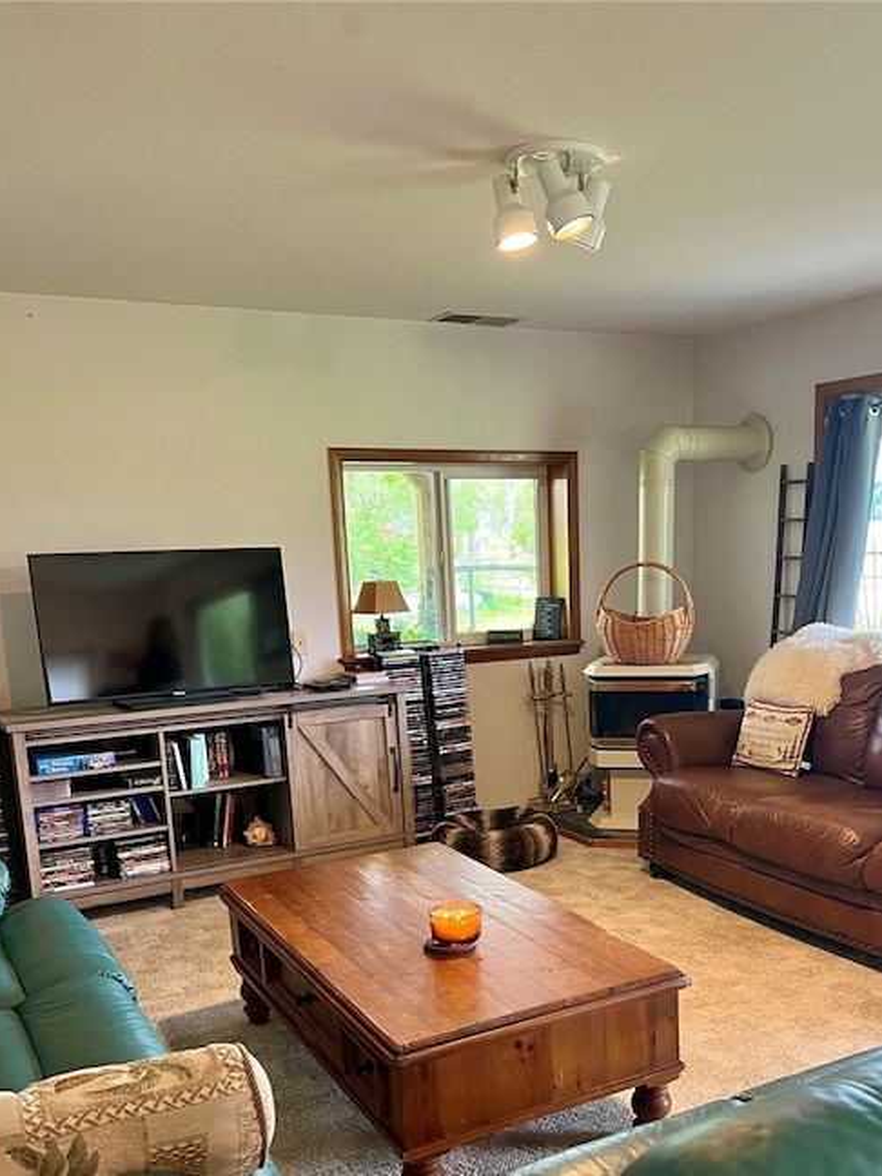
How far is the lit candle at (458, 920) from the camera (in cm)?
250.4
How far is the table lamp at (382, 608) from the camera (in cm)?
480.1
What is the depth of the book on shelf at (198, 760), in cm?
419.5
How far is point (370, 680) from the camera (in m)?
4.625
